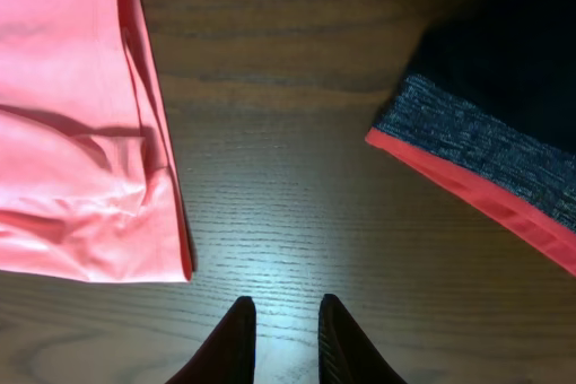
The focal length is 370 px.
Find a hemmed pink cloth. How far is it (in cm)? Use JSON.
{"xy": [555, 241], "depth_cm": 22.0}
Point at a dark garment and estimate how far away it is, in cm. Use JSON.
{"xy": [544, 59], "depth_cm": 17.6}
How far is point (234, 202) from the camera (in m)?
0.25
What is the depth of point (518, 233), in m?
0.22
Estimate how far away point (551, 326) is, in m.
0.24
